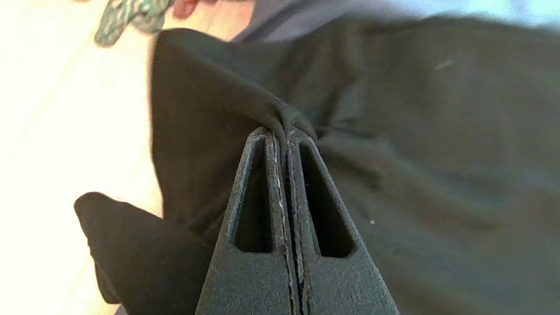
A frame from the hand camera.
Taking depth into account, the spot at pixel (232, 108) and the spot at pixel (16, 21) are seventy-seven centimetres apart.
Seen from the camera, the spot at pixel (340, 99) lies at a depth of seventeen centimetres.
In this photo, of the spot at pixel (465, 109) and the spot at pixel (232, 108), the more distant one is the spot at pixel (465, 109).
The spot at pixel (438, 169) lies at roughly seventeen centimetres from the camera.
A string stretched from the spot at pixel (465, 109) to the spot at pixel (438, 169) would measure three centimetres.
